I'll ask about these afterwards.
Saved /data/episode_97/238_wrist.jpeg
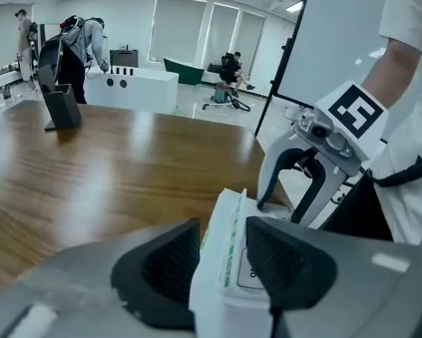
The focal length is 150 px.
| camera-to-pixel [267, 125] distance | 282 cm |
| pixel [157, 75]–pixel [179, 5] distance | 326 cm |
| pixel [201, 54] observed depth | 364 cm |
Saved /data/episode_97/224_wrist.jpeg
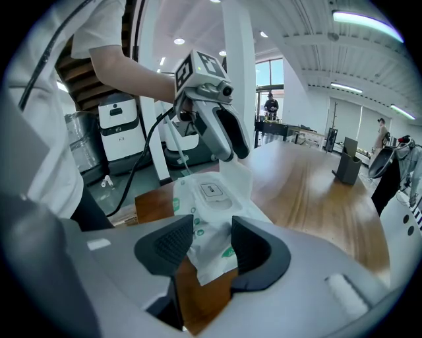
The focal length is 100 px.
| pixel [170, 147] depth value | 120 cm |
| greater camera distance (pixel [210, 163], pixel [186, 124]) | pixel [210, 163] |
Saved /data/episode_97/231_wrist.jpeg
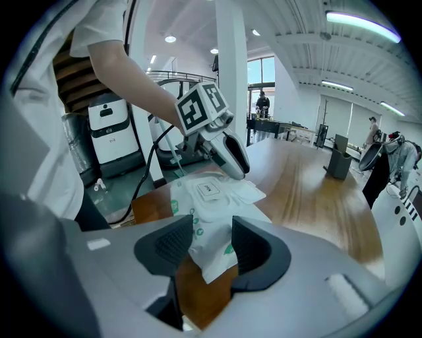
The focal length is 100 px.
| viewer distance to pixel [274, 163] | 36 cm |
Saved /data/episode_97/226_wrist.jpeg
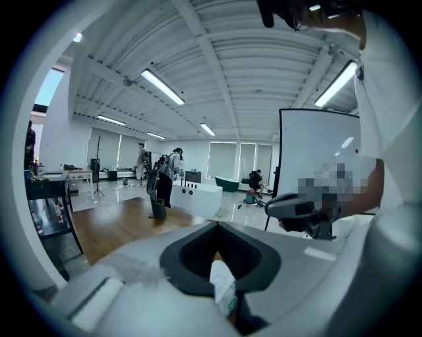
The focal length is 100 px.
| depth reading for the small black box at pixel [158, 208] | 52 cm |
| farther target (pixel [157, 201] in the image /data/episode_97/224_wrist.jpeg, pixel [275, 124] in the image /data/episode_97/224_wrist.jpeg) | pixel [275, 124] in the image /data/episode_97/224_wrist.jpeg |
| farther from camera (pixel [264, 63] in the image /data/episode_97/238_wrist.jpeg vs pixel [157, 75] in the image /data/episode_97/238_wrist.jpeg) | pixel [264, 63] in the image /data/episode_97/238_wrist.jpeg |
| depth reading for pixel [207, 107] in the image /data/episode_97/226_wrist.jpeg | 264 cm |
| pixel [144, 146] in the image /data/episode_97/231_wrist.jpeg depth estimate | 81 cm |
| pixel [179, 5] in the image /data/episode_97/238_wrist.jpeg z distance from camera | 263 cm |
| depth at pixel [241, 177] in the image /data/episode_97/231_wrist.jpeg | 20 cm |
